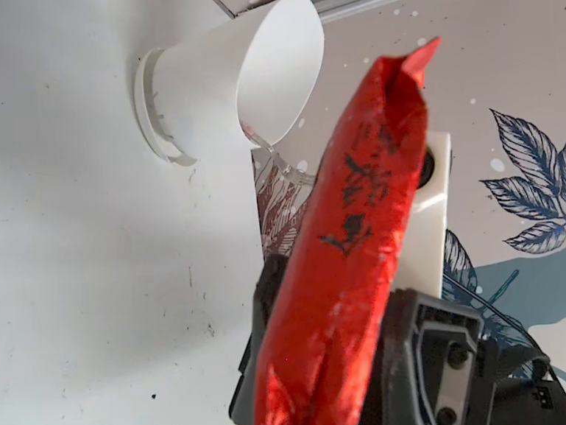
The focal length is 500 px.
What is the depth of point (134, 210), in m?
0.469
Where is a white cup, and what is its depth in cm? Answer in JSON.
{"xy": [224, 89], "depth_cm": 45.1}
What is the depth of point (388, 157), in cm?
10.2
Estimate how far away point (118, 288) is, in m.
0.435
